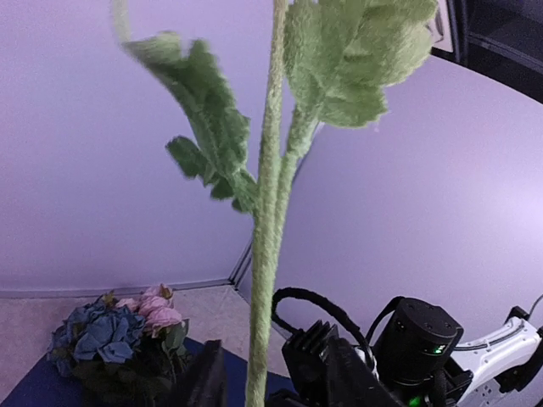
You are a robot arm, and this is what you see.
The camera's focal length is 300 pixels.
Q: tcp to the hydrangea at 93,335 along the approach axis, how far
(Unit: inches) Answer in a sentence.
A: Along the tool axis, the hydrangea at 93,335 sits beyond the tool tip by 7.5 in.
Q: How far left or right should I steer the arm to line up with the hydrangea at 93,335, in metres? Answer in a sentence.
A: The TCP must translate sideways to align with the hydrangea at 93,335, by 0.278 m to the left.
